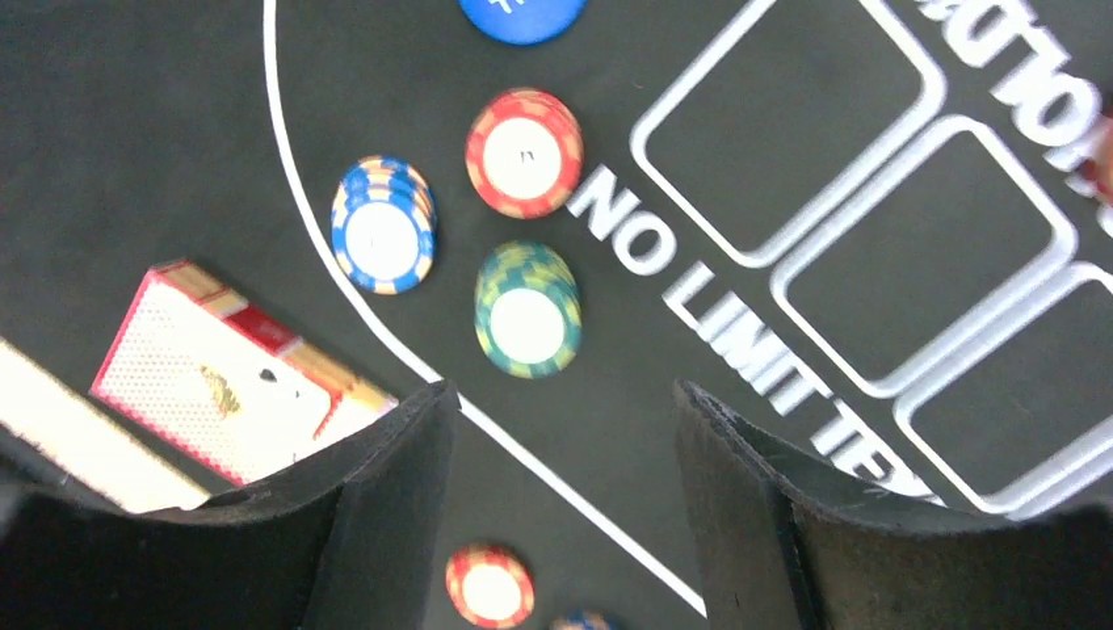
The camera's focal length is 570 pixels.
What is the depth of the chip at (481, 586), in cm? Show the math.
Real size ≈ 4.1 cm
Edge pixels: (446, 586), (532, 586)
Apparent size = 532 − 446 = 86 px
Depth = focal length × real size ÷ apparent size = 570 × 4.1 ÷ 86 = 27.2 cm
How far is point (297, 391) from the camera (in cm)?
23.0
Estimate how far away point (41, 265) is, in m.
0.244
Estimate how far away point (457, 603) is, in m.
0.273
